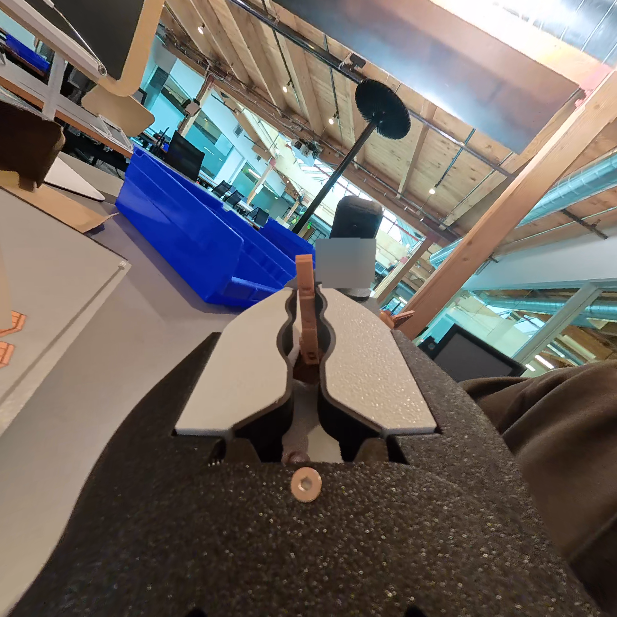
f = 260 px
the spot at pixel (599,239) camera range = 114.6 in
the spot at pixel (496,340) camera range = 151.2 in
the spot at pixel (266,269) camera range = 21.3 in
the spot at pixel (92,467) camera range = 4.9 in
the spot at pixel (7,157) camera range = 11.4 in
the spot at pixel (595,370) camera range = 11.3 in
